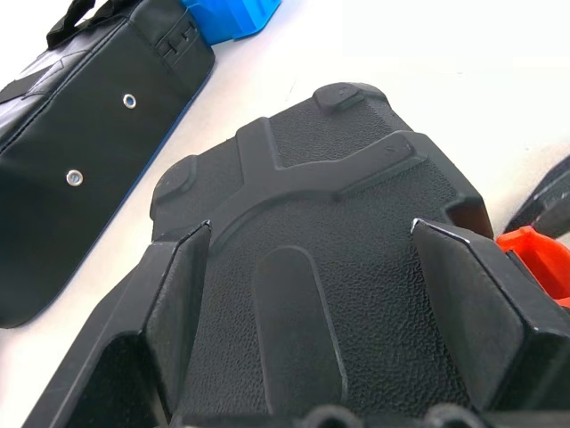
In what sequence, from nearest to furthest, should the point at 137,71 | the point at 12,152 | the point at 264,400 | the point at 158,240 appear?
the point at 158,240 < the point at 264,400 < the point at 12,152 < the point at 137,71

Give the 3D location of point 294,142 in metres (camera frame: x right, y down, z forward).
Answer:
(0.004, -0.035, 0.172)

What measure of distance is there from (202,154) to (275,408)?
145mm

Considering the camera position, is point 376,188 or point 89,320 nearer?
point 89,320

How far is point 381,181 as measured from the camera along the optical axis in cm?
13.2

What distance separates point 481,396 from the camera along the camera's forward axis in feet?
0.223

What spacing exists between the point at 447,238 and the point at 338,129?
0.093m

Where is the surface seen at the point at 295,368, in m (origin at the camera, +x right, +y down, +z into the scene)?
(0.003, 0.045, 0.103)

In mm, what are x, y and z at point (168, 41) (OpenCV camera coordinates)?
(-119, -177, 358)

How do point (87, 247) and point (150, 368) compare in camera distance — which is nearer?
point (150, 368)

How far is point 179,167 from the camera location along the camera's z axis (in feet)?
0.667

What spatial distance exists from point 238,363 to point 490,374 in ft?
0.242

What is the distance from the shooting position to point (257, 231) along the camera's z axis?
0.470ft

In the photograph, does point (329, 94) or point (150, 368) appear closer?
point (150, 368)

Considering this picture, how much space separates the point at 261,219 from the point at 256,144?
2.10 inches

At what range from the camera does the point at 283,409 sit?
9.8cm

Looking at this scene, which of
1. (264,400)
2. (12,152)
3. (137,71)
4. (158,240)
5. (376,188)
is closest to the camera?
(158,240)

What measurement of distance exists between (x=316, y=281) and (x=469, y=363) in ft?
0.173

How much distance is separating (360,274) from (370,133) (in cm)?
6.9

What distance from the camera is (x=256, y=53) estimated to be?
38.4 cm

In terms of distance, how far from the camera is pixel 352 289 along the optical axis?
0.109 meters

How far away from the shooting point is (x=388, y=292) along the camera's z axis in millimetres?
103

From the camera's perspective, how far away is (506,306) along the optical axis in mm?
62
